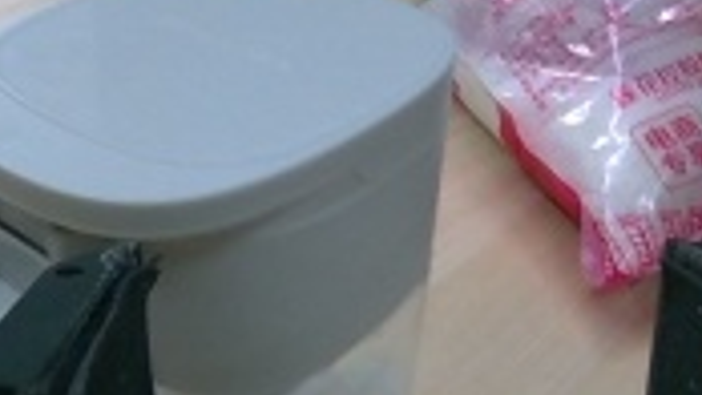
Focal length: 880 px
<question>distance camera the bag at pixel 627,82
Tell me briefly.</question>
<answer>It's about 29.1 cm away.</answer>
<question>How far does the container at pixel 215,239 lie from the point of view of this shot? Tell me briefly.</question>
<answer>I'd estimate 12.9 cm.</answer>
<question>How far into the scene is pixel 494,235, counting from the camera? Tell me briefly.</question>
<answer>Depth: 30.2 cm.</answer>
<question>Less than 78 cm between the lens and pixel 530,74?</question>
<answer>yep</answer>
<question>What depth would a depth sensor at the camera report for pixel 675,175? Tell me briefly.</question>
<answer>It's roughly 27.6 cm from the lens.</answer>
